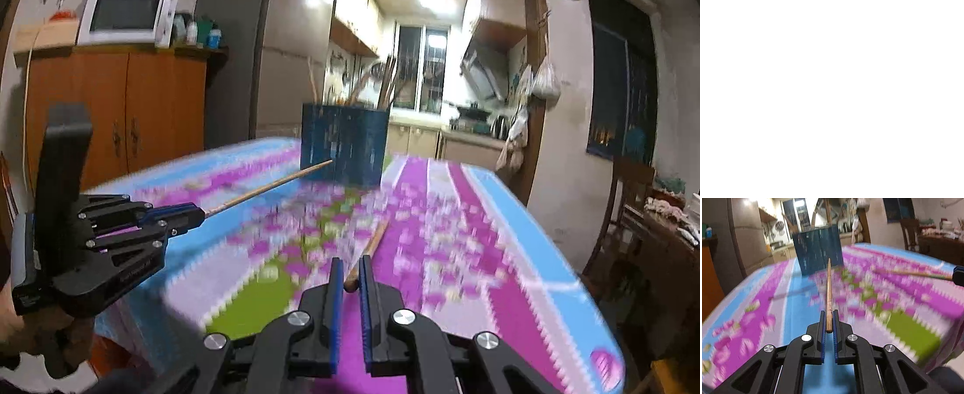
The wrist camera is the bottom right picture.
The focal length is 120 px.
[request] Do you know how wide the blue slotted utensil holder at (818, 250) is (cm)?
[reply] I'd estimate 14.3 centimeters.
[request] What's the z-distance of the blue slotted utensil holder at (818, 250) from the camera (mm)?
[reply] 359 millimeters.
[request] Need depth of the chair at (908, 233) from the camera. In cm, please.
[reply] Its depth is about 158.1 centimeters.
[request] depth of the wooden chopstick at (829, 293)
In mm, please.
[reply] Close to 165 millimeters.
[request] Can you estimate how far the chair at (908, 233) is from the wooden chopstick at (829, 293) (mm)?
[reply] 2089 millimeters
